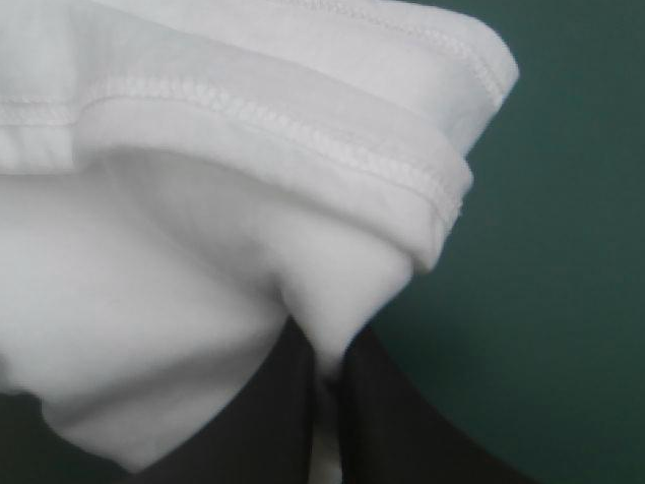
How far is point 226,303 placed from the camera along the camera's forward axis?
0.127 metres

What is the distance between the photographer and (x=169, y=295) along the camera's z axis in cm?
12.8

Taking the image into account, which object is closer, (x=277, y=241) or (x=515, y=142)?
(x=277, y=241)

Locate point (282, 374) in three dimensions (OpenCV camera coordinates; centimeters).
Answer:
(-0.7, 2.3, 9.0)

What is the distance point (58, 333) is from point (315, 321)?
6.7 cm

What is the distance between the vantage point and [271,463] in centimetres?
6.5

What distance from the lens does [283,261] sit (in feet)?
0.356

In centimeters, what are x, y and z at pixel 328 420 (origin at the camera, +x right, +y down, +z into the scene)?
(0.1, 3.9, 11.3)

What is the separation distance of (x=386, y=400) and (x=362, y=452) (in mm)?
17

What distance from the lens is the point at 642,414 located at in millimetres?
170

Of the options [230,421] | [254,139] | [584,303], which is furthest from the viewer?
[584,303]

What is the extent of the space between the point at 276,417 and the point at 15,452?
0.492 feet

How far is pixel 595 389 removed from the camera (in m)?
0.171

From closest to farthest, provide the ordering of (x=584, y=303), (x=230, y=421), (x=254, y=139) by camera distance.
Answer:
1. (x=230, y=421)
2. (x=254, y=139)
3. (x=584, y=303)

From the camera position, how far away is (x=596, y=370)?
0.559 feet

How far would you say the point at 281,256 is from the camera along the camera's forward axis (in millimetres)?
108

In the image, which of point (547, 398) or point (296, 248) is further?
point (547, 398)

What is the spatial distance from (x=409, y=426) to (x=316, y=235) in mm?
44

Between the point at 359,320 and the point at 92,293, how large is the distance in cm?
6.8

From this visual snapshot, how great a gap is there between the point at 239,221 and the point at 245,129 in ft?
0.067

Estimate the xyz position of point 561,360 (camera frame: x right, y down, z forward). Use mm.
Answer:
(79, 39, 171)

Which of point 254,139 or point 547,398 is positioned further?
point 547,398

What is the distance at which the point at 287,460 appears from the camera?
0.065 meters
